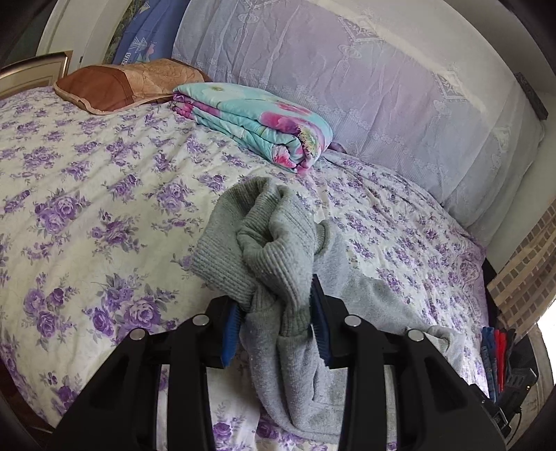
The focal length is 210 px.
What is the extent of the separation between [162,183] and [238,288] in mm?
229

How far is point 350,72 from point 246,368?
939 millimetres

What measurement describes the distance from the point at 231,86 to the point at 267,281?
27.42 inches

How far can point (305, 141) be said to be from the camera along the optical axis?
0.46m

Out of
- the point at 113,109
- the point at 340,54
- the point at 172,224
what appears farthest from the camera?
the point at 340,54

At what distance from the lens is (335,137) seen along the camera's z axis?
810 millimetres

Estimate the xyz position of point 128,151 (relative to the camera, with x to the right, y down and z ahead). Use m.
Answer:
(-0.230, -0.120, 0.261)

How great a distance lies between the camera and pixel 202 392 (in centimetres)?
4.6

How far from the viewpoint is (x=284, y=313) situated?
0.10 meters

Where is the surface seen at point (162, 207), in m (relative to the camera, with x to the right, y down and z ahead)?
(-0.131, -0.024, 0.220)

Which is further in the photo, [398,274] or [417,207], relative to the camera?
[417,207]

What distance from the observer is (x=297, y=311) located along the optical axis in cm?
9.6

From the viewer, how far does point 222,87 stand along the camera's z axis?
533 mm

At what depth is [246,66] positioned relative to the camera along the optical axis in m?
0.71

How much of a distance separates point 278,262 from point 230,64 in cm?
98.1

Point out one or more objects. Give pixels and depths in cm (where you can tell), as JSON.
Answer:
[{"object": "grey sweatpants", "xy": [305, 349], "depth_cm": 9.9}, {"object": "purple floral bedspread", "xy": [87, 193]}]

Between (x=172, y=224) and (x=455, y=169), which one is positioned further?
(x=455, y=169)

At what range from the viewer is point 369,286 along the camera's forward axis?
26.2 centimetres
